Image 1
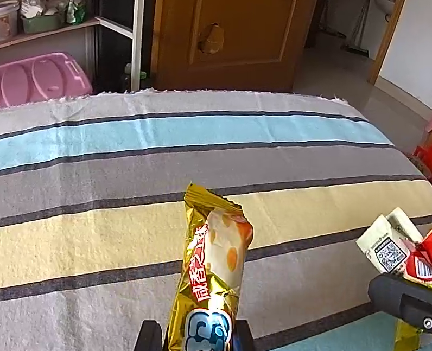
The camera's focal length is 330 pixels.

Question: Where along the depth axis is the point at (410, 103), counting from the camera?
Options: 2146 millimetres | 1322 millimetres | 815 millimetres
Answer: 2146 millimetres

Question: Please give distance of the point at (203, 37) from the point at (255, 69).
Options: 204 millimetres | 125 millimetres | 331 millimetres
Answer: 331 millimetres

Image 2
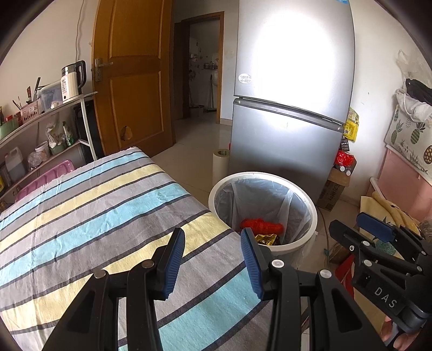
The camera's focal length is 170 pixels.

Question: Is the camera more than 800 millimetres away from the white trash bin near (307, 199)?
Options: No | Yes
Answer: No

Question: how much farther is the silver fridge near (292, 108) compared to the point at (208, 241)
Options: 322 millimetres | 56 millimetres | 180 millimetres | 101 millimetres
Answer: 322 millimetres

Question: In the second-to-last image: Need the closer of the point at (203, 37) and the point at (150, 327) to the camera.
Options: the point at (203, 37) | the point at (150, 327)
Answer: the point at (150, 327)

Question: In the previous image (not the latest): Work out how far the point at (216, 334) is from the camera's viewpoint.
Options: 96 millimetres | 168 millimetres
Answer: 96 millimetres

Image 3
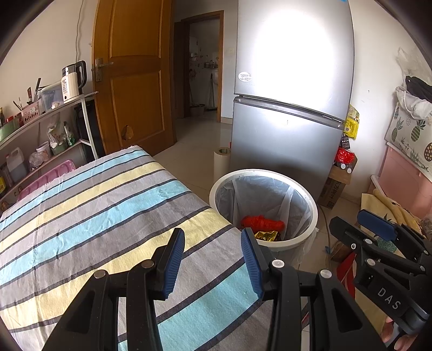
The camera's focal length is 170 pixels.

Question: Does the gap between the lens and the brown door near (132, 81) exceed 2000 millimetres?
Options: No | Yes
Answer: No

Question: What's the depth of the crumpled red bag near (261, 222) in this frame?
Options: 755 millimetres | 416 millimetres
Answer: 416 millimetres

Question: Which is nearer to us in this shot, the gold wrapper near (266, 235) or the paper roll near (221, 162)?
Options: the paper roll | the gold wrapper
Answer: the gold wrapper

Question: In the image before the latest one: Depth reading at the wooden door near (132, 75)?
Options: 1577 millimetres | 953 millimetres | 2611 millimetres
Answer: 953 millimetres

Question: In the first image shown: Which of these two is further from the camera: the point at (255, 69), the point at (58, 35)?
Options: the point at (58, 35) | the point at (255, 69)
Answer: the point at (255, 69)

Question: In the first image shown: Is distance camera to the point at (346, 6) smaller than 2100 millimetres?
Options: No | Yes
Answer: No

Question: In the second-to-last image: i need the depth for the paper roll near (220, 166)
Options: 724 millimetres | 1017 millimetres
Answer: 1017 millimetres

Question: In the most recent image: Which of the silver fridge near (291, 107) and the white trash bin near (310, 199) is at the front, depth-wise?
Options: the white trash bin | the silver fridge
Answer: the white trash bin

